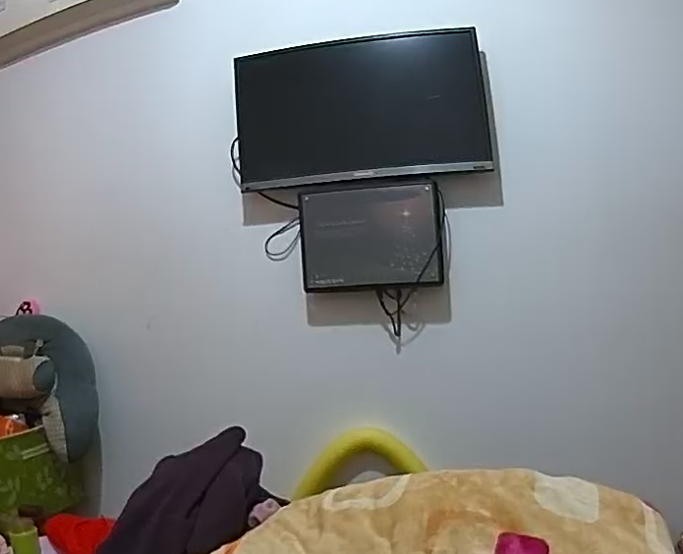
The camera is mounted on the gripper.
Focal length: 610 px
<question>Which has the lower depth value, the spot at pixel (x=61, y=205) or the spot at pixel (x=433, y=377)?
A. the spot at pixel (x=433, y=377)
B. the spot at pixel (x=61, y=205)</question>
<answer>A. the spot at pixel (x=433, y=377)</answer>
<question>what depth is the spot at pixel (x=619, y=260) at
A. 2.48 m
B. 5.95 m
C. 1.60 m
D. 3.85 m</question>
<answer>C. 1.60 m</answer>
<question>How much distance separates the camera from the spot at pixel (x=210, y=87)?
A. 1.86 m
B. 3.57 m</question>
<answer>A. 1.86 m</answer>
<question>Tell me how far into the scene the spot at pixel (x=297, y=292) sits, measured from the camera.
A. 0.93 m
B. 1.79 m</question>
<answer>B. 1.79 m</answer>
<question>Give the depth of the spot at pixel (x=215, y=155) relative to the camera.
A. 1.85 m
B. 1.14 m</question>
<answer>A. 1.85 m</answer>
<question>What is the distance between the camera and the spot at pixel (x=28, y=366)?
A. 2.47 m
B. 1.75 m</question>
<answer>B. 1.75 m</answer>
<question>How far off is the spot at pixel (x=28, y=366) from the spot at pixel (x=297, y=292)?
A. 4.03 m
B. 0.89 m
C. 1.90 m</question>
<answer>B. 0.89 m</answer>
